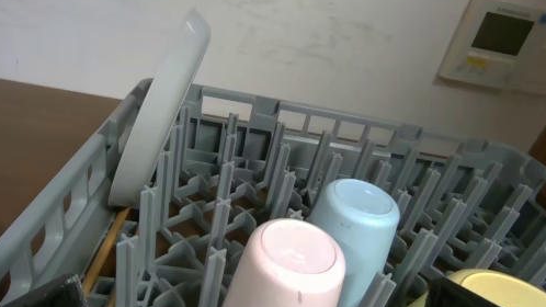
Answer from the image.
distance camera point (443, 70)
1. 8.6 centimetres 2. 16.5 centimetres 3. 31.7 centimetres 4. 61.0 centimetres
4
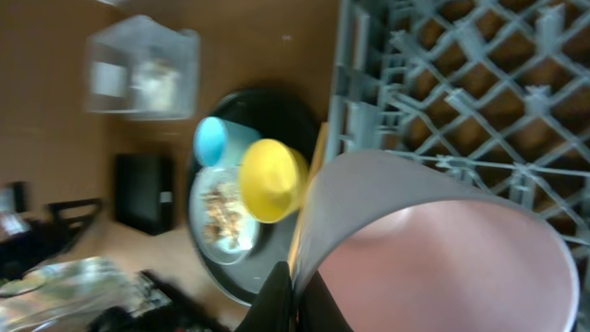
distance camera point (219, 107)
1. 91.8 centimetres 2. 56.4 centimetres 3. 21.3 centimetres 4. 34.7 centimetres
2
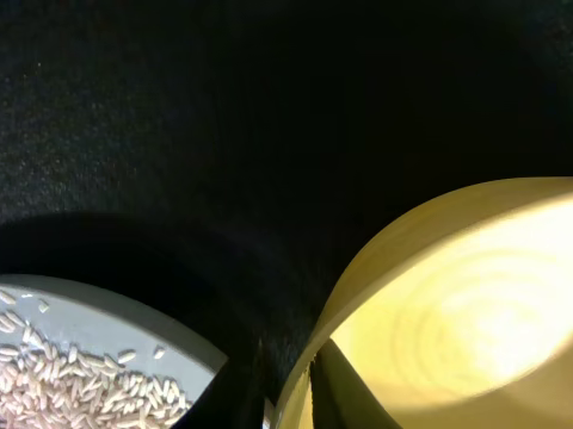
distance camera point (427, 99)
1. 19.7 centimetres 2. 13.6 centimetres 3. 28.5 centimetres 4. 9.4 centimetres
4
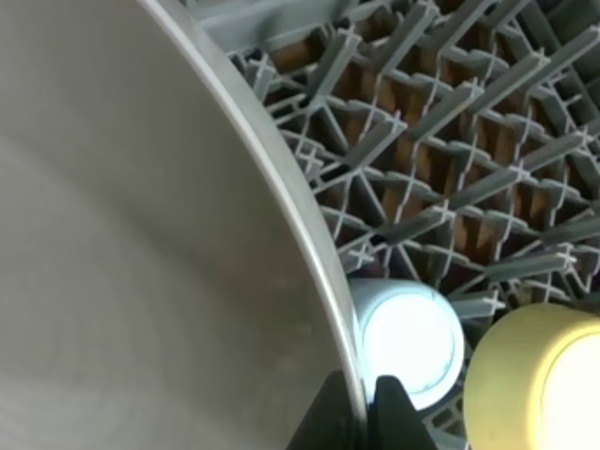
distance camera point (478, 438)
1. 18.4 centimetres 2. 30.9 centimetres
2
